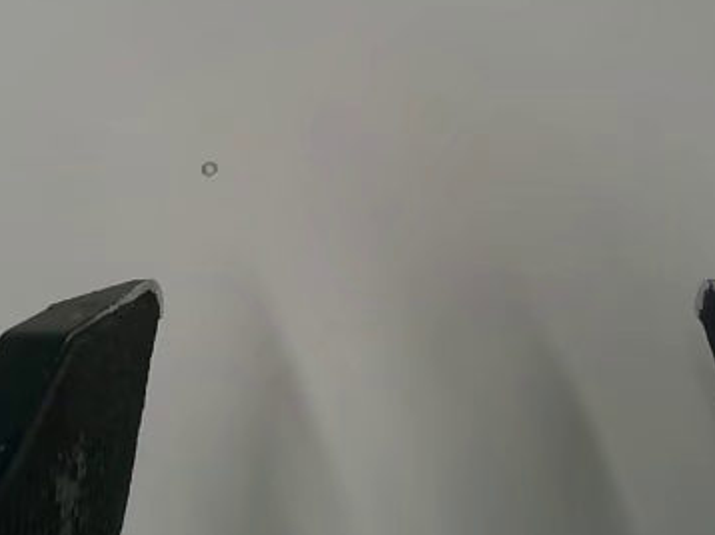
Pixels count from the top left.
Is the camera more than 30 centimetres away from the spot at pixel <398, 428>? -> no
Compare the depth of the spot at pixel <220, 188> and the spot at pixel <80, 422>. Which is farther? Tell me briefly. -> The spot at pixel <220, 188> is the more distant one.
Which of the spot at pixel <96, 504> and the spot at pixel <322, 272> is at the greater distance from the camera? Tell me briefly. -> The farther one is the spot at pixel <322, 272>.
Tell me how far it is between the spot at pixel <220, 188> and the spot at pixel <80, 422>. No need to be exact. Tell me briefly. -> Around 9 centimetres, point to point.
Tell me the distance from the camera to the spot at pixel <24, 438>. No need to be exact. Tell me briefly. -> 6 centimetres.
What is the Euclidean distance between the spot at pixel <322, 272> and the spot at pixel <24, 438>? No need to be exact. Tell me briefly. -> Approximately 9 centimetres.
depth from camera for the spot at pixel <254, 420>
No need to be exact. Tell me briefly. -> 14 centimetres from the camera.
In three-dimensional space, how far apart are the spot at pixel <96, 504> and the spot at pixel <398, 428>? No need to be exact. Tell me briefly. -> approx 7 centimetres
